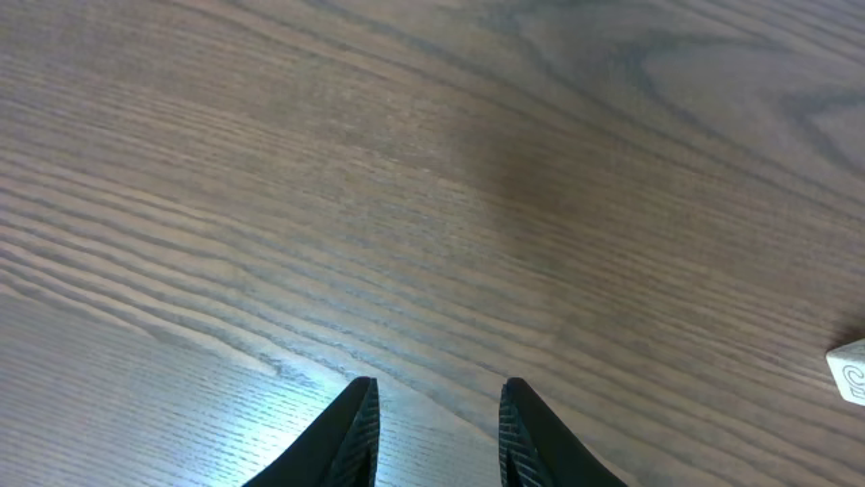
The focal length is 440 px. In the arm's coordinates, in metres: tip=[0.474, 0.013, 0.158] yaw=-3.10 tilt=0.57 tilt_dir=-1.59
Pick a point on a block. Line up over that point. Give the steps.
Block: at (845, 359)
Going straight down, the gripper lands at: (422, 333)
Offset right in the picture ≈ 0.244 m
Offset up in the picture ≈ -0.012 m
Picture right, in the arm's axes = (cos(yaw), sin(yaw)) = (cos(-3.10), sin(-3.10)) = (-0.999, -0.042)
Picture up, in the arm's axes = (-sin(yaw), cos(yaw)) = (0.042, -0.999)
Move = offset right * picture right + offset up * picture up = 0.244 * (-0.999, -0.042) + (-0.012) * (0.042, -0.999) = (-0.244, 0.002) m
Goal = tip + move = (0.474, 0.013) + (-0.244, 0.002) = (0.230, 0.015) m
Length of the move = sqrt((-0.244)^2 + 0.002^2) = 0.244 m
Lined up before moving (within 0.02 m)? 0.244 >= 0.02, so no
